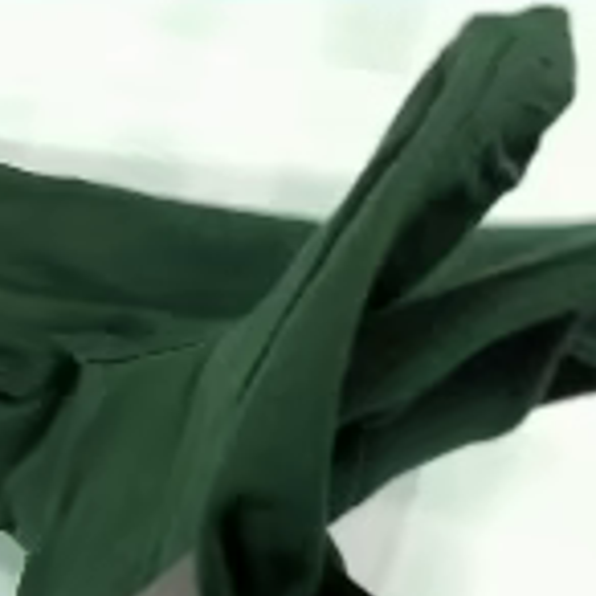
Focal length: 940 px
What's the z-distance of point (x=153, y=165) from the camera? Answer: Approx. 15.8 in
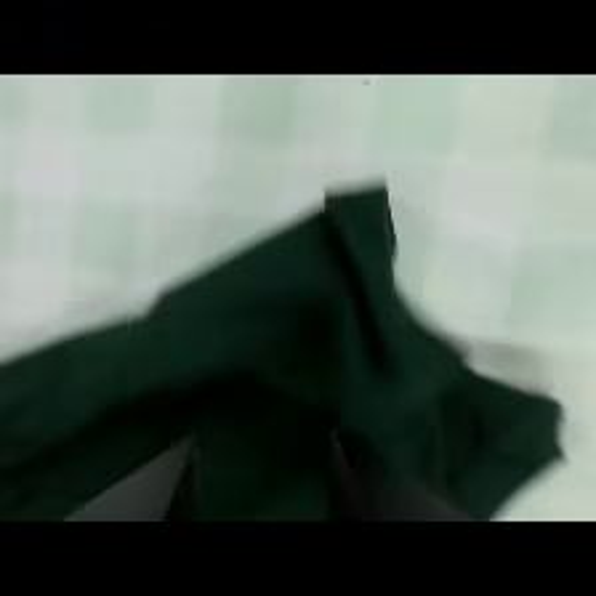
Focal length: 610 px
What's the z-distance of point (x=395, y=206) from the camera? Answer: Approx. 12.3 in
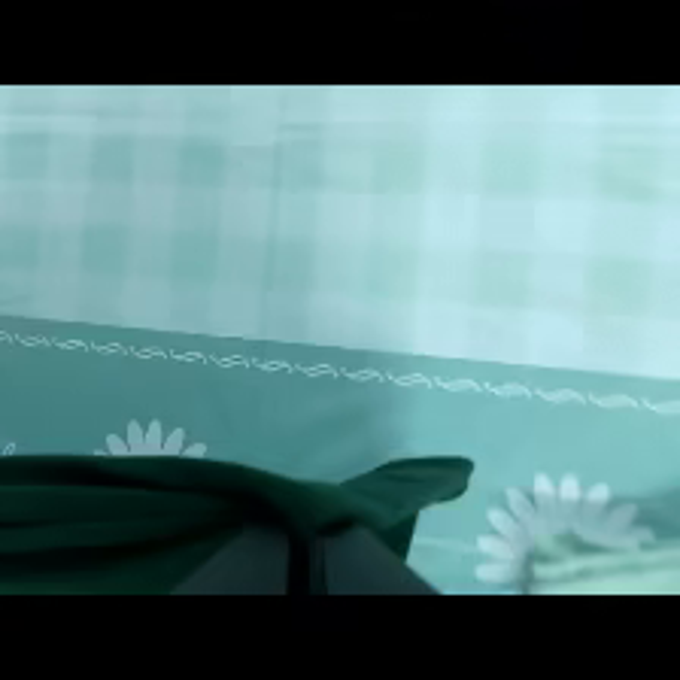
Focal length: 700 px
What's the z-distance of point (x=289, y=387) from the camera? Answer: Approx. 21.7 in
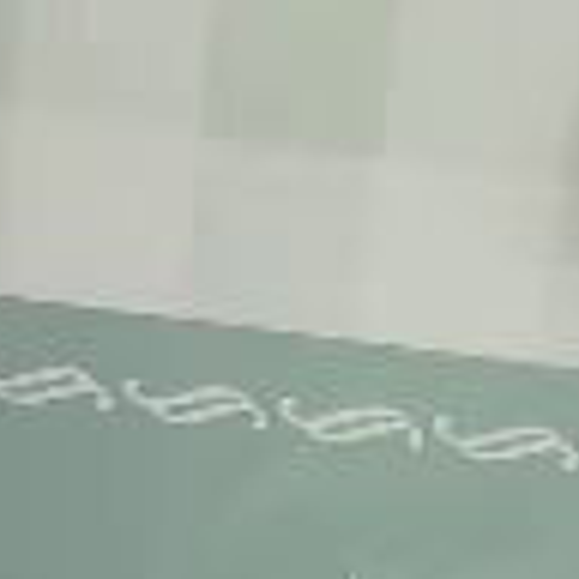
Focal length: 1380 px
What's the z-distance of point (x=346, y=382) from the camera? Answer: Approx. 12.9 in
